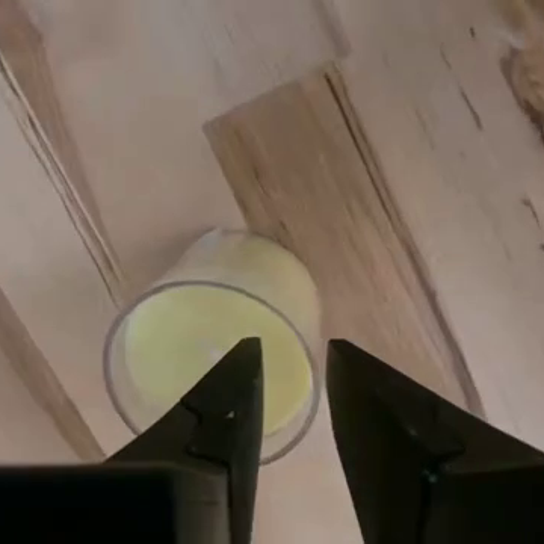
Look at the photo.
Q1. Is the yellow candle jar at (201, 340) left or right of the robot hand? Return JSON.
A1. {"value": "left"}

Q2. If the hand keeps moving straight where it points, how far until the fingertips are level with the yellow candle jar at (201, 340)? Give it in inches. Return JSON.
A2. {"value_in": 0.4}

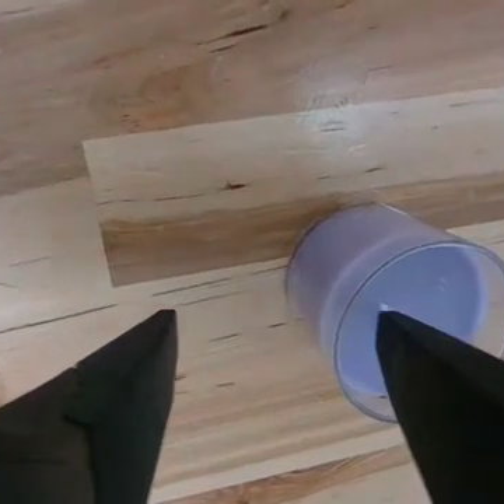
Q3. Is the small lavender jar candle at (406, 300) left or right of the robot hand? Return JSON.
A3. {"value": "right"}

Q4. If the hand keeps moving straight where it points, how far until the fingertips are level with the small lavender jar candle at (406, 300)? Give it in inches. Return JSON.
A4. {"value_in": 0.5}

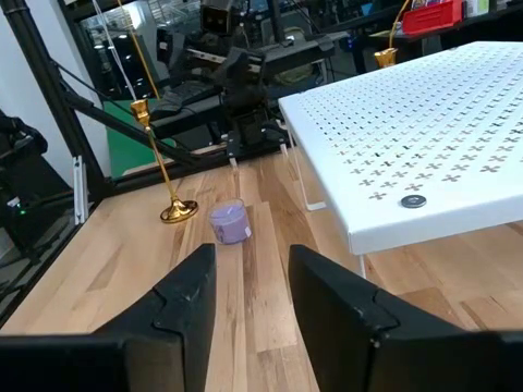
Q5. If the hand keeps moving straight where it points, how far until the fingertips are level with the purple disc? Give it in inches. Return JSON.
A5. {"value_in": 12.5}

